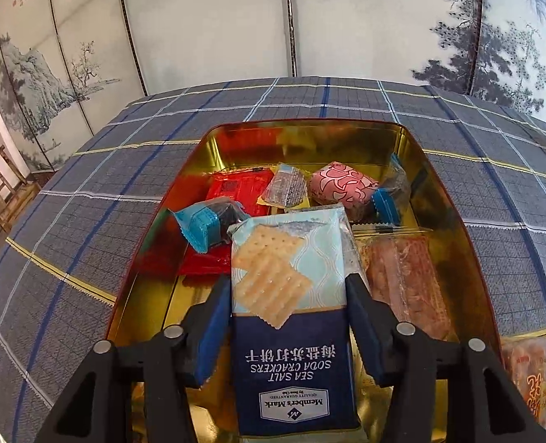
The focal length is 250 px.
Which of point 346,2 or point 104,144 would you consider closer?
point 104,144

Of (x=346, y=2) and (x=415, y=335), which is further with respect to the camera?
(x=346, y=2)

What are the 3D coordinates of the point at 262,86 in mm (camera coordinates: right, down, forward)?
(-24, -264, 446)

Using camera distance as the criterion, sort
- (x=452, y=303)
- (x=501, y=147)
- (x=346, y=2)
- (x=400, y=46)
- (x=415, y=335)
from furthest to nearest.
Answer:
1. (x=400, y=46)
2. (x=346, y=2)
3. (x=501, y=147)
4. (x=452, y=303)
5. (x=415, y=335)

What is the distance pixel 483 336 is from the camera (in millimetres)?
78

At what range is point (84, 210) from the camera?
0.800ft

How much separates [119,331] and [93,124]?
1208mm

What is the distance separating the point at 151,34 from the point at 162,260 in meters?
0.76

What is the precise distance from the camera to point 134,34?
1.772 ft

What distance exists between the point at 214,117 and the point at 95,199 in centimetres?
21.1

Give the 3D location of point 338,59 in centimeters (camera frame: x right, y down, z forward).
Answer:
(16.3, -41.8, 54.2)

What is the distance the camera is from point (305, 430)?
7.8cm

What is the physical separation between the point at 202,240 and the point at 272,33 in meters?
0.62

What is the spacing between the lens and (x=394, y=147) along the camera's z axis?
0.683 feet

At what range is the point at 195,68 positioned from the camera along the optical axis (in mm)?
623

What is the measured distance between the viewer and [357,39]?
1.604 feet

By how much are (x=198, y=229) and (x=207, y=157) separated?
9.2 centimetres

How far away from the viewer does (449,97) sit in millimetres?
372

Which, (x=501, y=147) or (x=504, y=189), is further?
(x=501, y=147)

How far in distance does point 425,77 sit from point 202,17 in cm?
62.1

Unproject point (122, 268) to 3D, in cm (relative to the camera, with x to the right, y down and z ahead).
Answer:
(-12.5, 3.9, 18.1)

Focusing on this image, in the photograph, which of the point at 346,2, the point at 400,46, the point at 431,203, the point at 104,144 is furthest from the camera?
the point at 400,46

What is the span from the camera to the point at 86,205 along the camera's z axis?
0.25 m
